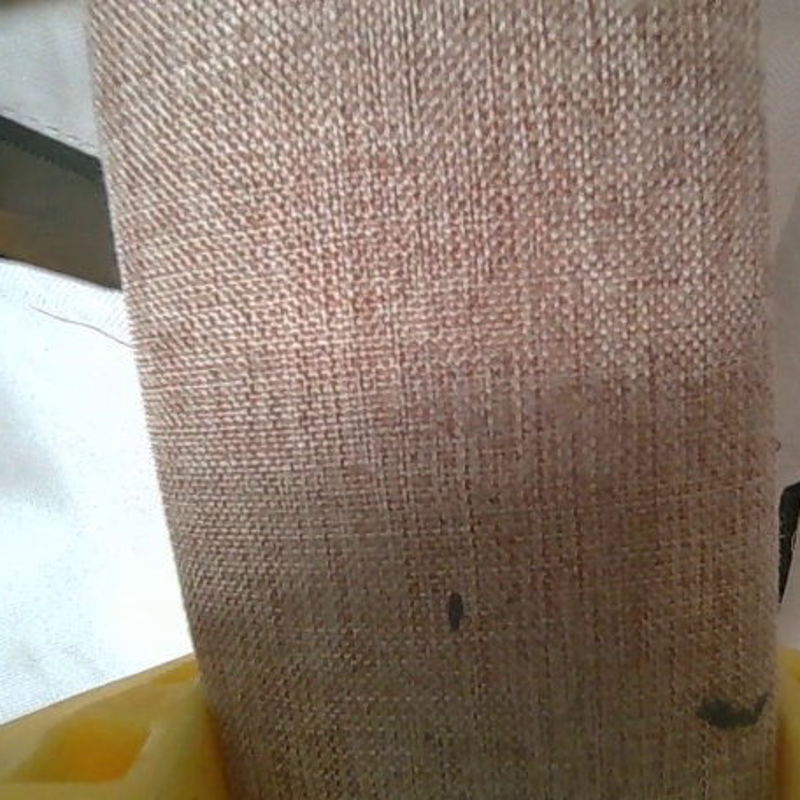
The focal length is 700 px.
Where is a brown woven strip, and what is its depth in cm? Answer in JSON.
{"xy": [444, 241], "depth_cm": 6.1}
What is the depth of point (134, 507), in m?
0.192
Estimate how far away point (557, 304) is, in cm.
6.1
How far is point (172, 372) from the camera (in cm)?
6.5
